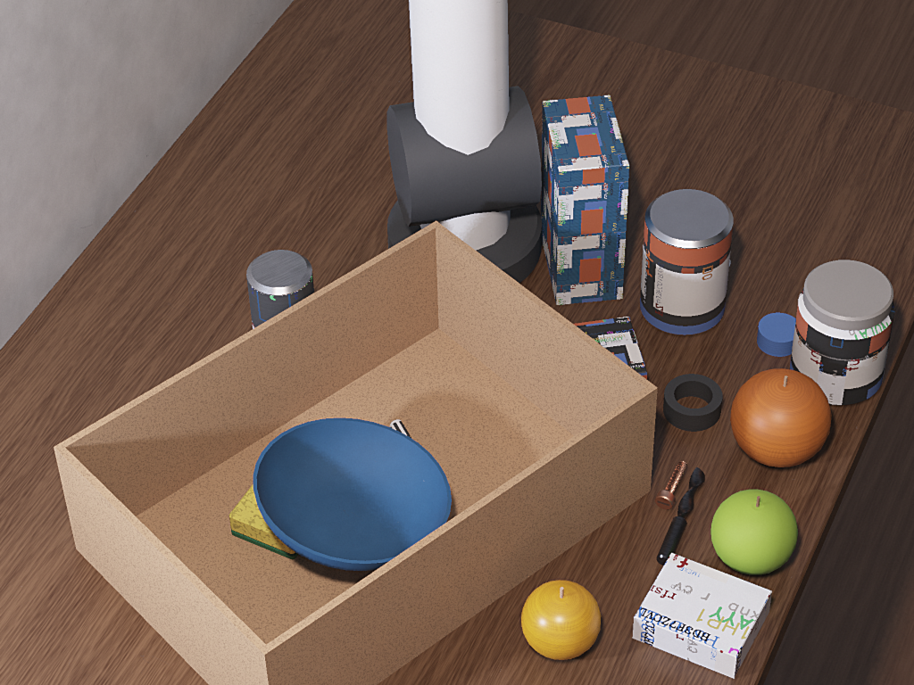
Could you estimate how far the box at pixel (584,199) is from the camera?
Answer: 1.82 m
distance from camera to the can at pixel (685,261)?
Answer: 1.81 m
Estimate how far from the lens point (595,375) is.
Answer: 1.71 m
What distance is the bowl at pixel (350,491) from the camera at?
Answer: 1.72 m
